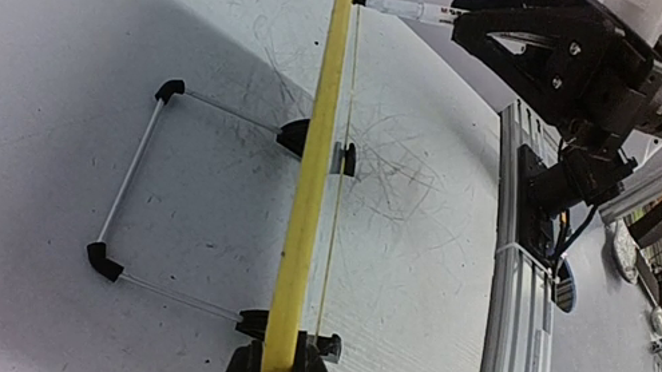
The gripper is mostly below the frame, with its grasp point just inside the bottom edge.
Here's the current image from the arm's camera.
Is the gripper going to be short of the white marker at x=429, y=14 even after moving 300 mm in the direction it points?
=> No.
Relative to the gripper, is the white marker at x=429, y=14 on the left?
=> No.
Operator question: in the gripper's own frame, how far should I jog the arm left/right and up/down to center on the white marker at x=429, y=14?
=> 75 mm to the right, 47 mm up.
